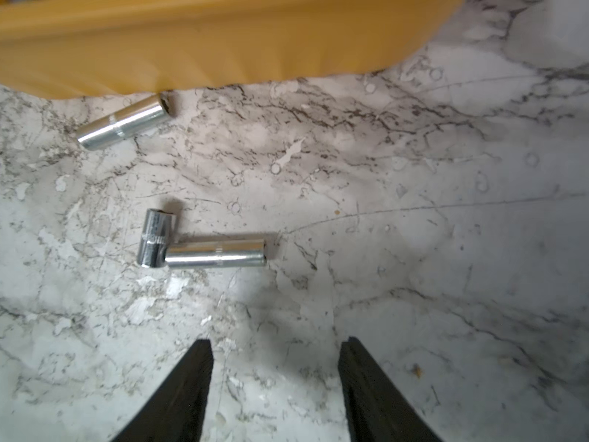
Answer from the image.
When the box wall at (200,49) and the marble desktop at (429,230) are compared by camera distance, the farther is the marble desktop.
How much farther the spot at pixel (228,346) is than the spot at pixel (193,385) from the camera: 0.047 m.
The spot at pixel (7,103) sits 0.129 m from the camera.
